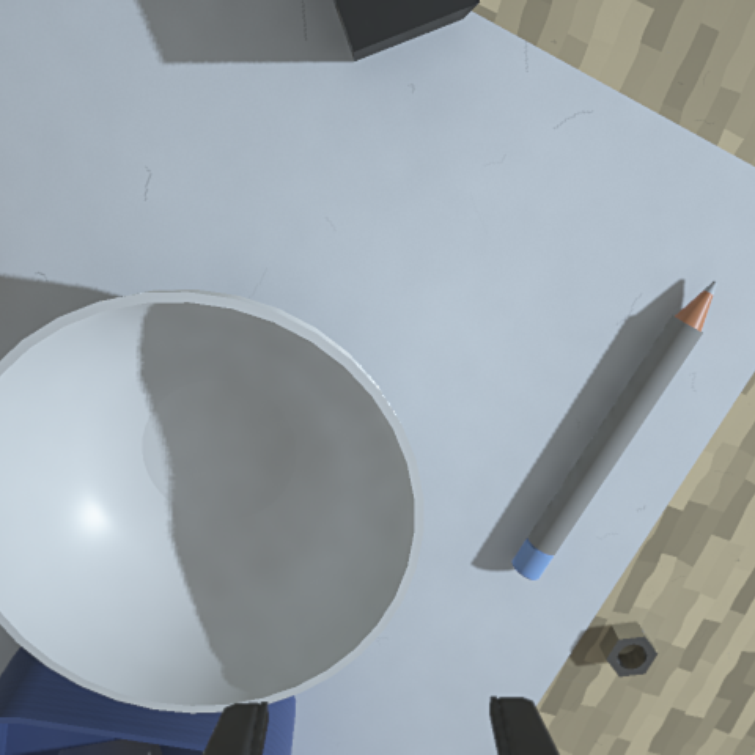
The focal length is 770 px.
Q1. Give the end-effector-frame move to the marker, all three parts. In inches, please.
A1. right: 3.5, up: 0.0, forward: 5.7

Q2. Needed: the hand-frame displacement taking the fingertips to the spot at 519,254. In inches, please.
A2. right: 2.1, up: 2.7, forward: 6.0

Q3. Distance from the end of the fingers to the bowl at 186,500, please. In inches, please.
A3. 6.7

